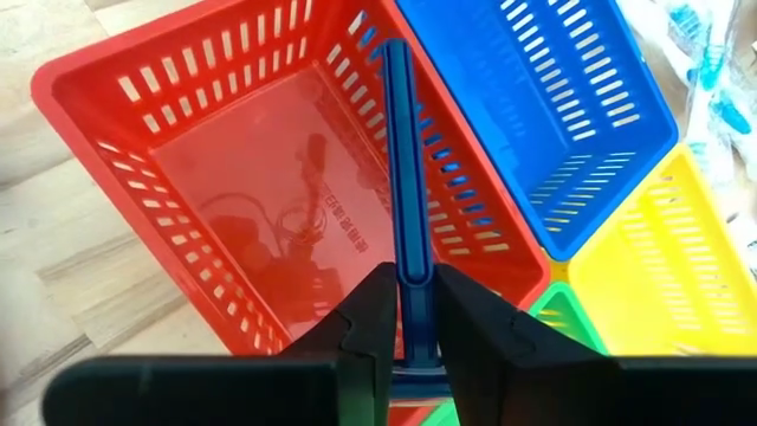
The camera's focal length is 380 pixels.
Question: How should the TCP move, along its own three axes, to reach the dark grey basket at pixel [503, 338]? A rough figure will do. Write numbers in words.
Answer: Dark grey basket not found

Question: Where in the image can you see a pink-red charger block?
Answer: Can't see any pink-red charger block

